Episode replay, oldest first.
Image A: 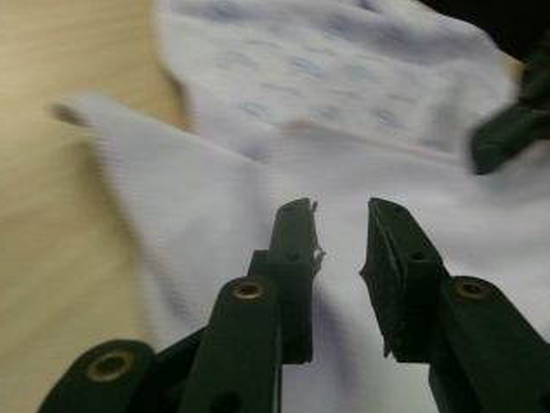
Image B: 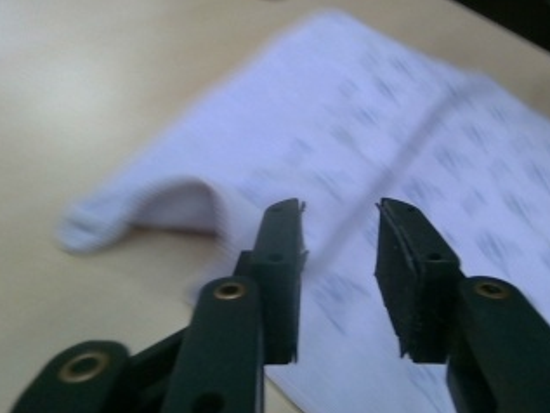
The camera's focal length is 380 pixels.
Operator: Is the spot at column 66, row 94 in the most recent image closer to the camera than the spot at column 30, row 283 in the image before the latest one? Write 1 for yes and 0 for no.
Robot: 0
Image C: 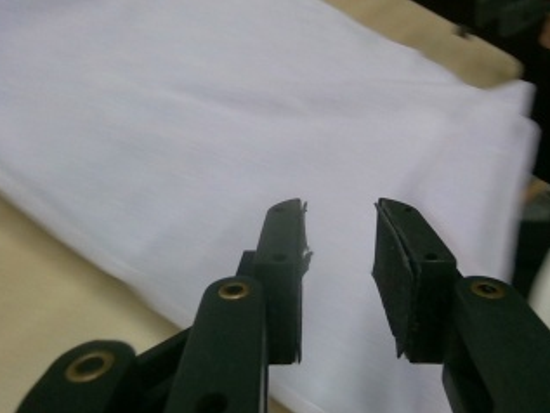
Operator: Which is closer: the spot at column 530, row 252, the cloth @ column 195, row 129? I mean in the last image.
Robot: the cloth @ column 195, row 129
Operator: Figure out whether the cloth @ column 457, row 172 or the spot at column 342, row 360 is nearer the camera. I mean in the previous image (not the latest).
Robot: the spot at column 342, row 360
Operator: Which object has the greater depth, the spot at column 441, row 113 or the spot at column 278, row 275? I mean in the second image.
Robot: the spot at column 441, row 113
